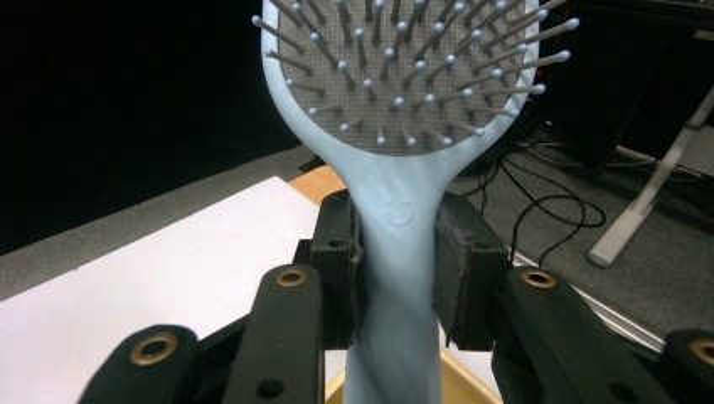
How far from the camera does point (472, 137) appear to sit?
9.0 centimetres

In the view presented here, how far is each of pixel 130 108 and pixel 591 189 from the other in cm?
174.7

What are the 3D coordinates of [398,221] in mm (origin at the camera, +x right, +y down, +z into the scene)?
(10, 5, 91)

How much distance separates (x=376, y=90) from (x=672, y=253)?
165.2 cm

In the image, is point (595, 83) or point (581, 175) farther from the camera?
point (581, 175)

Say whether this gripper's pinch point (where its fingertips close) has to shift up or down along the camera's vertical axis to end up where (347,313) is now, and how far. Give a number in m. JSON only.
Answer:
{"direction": "down", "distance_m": 0.017}

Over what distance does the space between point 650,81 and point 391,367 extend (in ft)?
4.975

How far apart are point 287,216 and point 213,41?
878 mm

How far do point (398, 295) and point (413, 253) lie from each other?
1.1 centimetres

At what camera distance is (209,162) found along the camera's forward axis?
126.9cm

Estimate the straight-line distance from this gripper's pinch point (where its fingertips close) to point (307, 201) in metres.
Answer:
0.366

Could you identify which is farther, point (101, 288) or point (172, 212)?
point (172, 212)

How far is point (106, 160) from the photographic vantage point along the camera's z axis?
40.36 inches

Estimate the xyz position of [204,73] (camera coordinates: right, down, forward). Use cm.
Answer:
(-46.3, -39.2, 111.3)

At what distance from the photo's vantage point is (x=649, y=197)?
4.355 ft

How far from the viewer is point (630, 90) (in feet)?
4.143

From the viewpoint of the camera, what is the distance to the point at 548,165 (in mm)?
1712

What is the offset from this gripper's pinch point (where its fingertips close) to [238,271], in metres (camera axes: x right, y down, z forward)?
(-0.131, 0.066, 0.265)

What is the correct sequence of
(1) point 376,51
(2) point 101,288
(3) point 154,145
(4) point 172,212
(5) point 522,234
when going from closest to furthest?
(1) point 376,51 → (2) point 101,288 → (3) point 154,145 → (4) point 172,212 → (5) point 522,234

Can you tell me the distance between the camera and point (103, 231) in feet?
3.759

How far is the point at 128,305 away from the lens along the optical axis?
1.127 feet

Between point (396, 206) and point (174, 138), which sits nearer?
point (396, 206)

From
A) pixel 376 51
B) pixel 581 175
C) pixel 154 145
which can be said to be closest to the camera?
pixel 376 51

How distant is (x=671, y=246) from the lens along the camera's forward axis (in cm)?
131.0

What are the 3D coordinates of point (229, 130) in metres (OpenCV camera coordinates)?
(-0.438, -0.246, 1.266)

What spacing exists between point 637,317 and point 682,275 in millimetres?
292

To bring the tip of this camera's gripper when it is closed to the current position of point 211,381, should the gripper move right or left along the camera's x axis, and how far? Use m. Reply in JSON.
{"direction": "left", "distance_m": 0.033}
